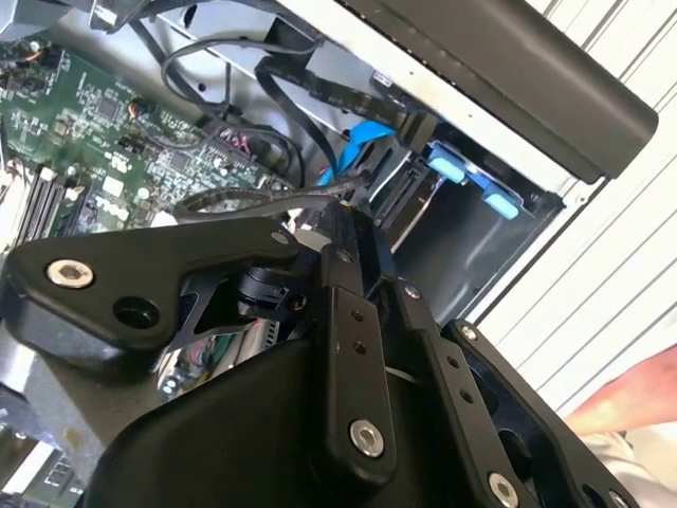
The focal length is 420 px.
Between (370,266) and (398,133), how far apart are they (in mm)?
49

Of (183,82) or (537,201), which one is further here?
(183,82)

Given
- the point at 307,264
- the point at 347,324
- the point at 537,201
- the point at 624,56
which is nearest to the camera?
the point at 347,324

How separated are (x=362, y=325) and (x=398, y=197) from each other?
11.1 centimetres

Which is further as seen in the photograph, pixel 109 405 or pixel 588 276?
pixel 588 276

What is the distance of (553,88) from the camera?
0.156m

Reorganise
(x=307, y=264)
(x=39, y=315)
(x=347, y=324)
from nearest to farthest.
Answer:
(x=39, y=315), (x=347, y=324), (x=307, y=264)

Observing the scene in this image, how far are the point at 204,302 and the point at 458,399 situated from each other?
0.198 feet

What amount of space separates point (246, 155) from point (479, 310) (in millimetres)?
200

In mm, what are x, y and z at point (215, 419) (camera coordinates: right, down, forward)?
(-19, 26, 66)

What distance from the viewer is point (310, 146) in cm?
32.2

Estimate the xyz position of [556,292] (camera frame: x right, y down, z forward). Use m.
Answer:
(0.202, 0.037, 0.382)

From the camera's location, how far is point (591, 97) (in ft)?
0.520

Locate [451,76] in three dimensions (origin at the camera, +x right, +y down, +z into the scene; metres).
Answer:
(0.042, -0.065, 0.154)

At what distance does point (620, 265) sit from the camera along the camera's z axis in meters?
0.369

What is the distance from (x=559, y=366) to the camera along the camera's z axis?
16.61 inches

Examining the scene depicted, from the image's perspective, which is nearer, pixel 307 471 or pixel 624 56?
pixel 307 471

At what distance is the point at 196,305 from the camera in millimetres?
96

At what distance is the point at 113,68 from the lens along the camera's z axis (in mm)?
300

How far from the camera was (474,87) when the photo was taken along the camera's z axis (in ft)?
0.510

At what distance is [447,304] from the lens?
8.93 inches

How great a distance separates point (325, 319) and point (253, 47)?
17.1 cm
